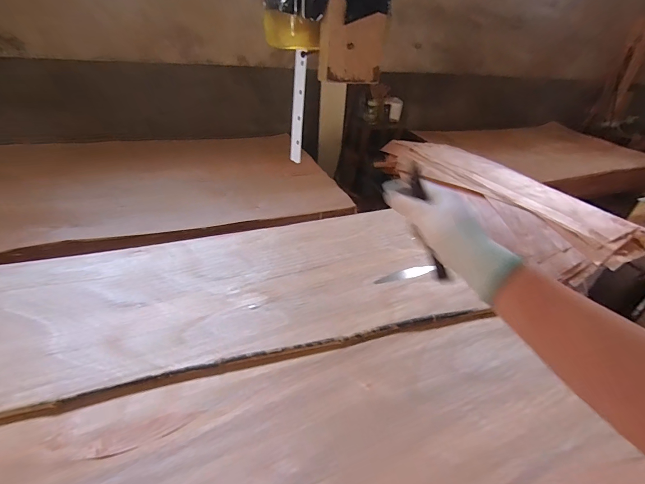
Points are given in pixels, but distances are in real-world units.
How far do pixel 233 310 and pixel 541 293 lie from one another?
0.668 m

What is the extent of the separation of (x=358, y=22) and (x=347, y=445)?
2.078 feet

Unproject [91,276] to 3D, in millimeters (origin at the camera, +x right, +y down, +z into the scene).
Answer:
(-616, 92, 876)

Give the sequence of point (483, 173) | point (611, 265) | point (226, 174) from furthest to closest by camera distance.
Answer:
point (226, 174) > point (483, 173) > point (611, 265)

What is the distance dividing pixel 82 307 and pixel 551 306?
3.004ft

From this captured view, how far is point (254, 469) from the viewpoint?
53.4cm

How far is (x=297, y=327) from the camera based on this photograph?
2.586 ft

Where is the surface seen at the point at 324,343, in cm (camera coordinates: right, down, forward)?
(0.4, 22.9, 74.2)

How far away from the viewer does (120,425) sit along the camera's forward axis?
22.37 inches

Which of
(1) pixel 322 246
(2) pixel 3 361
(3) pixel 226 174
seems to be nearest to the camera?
(2) pixel 3 361

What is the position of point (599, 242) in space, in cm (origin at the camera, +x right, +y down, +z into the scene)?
(119.6, 0.4, 141.9)

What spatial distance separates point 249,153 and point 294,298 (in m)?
1.866

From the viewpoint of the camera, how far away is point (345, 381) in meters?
0.682

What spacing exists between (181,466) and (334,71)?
0.613 metres

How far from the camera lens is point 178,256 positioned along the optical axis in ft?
3.196

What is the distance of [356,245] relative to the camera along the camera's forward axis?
3.627 feet

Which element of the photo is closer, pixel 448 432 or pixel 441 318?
pixel 448 432

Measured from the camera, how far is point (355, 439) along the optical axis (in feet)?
1.960

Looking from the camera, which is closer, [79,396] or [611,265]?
[79,396]

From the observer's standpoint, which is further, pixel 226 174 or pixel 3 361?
pixel 226 174

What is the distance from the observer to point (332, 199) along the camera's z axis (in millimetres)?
2187

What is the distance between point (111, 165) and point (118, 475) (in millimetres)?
2051

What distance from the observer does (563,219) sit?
159.1 cm
